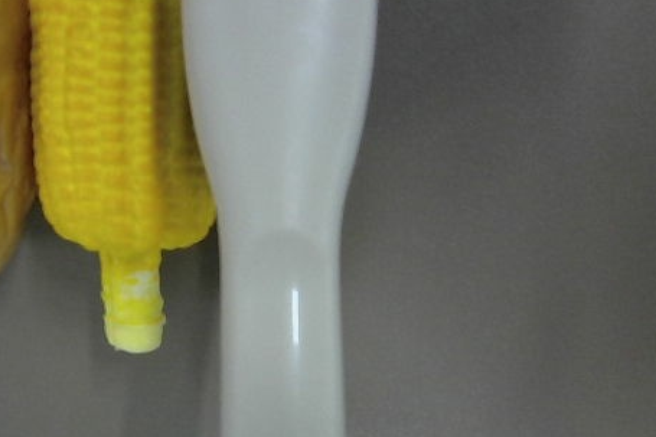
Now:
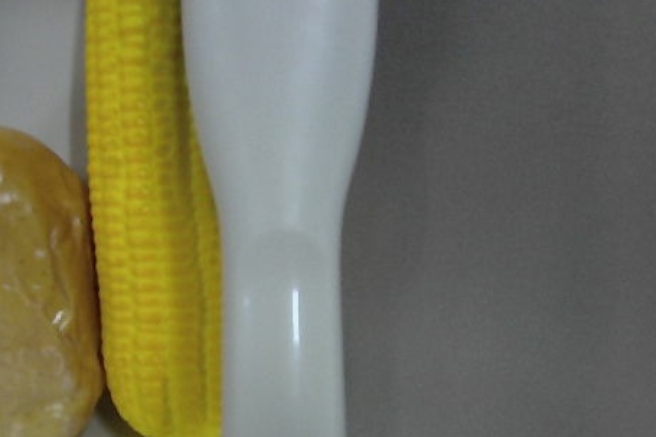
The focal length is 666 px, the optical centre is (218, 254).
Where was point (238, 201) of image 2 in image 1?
moved
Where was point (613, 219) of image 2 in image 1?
hidden
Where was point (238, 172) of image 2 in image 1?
moved
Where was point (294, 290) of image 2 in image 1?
moved
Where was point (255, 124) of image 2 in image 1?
moved
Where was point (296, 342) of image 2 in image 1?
moved
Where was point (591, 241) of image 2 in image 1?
hidden
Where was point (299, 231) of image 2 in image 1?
moved
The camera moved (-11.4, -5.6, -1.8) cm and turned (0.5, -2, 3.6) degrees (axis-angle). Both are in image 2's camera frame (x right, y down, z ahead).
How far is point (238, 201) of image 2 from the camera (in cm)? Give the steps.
Same point in image 1: it moved, so can't triangulate
Estimated depth ≈ 11.9 cm
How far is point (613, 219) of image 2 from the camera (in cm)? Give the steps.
Same point in image 1: hidden, so can't triangulate
Estimated depth ≈ 21.2 cm
